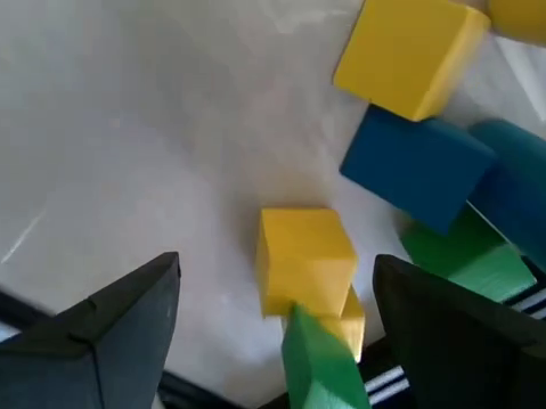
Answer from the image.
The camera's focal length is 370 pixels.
direction to move the larger yellow block seen at (409, 55) to reach the small yellow cube seen at (307, 256), left or right: left
The blue block seen at (416, 166) lies, in relation to the small yellow cube seen at (307, 256), on the right side of it in the image.
Toward the small yellow cube seen at (307, 256), the blue block seen at (416, 166) must move in the image in this vertical direction: down.
Vertical direction of the small yellow cube seen at (307, 256) from the larger yellow block seen at (409, 55) in the frame: down
